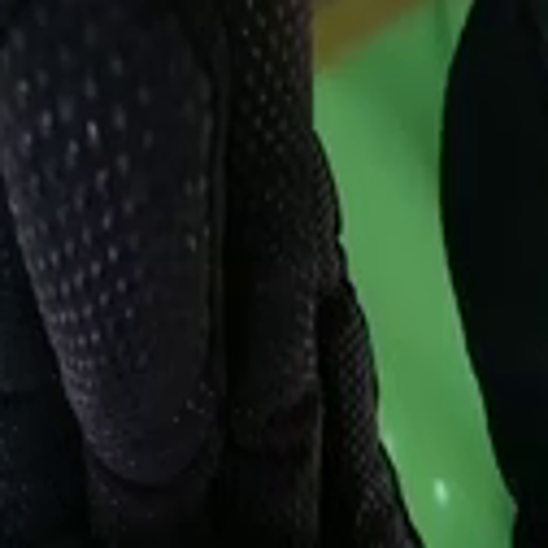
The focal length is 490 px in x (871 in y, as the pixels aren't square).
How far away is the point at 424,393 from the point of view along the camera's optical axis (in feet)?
3.972

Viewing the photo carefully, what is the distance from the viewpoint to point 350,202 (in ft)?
3.967

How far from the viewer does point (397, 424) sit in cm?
120.2

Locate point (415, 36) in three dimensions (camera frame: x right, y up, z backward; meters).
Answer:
(0.333, 0.323, -1.249)

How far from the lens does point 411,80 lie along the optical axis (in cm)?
124.6

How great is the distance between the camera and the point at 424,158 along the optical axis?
124.6 centimetres

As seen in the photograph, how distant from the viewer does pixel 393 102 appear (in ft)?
4.054

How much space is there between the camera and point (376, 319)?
1.210 m

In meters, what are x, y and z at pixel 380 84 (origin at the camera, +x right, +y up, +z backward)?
(0.248, 0.256, -1.229)

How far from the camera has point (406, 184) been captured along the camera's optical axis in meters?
1.237

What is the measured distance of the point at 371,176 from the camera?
122.0 centimetres
